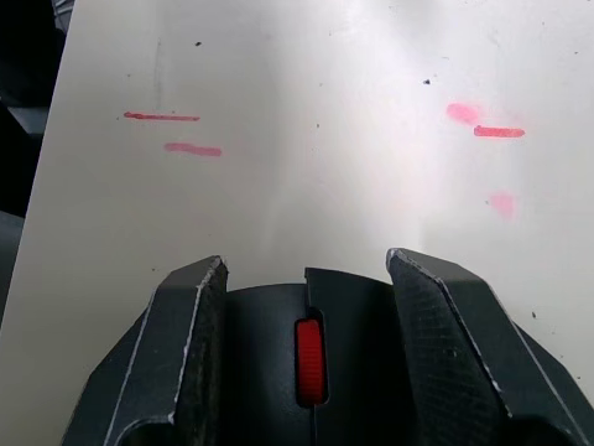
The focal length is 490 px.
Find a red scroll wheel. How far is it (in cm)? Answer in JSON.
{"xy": [309, 361], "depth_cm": 8.6}
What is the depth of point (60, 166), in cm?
12.9
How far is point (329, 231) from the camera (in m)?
0.12
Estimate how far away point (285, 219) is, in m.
0.12
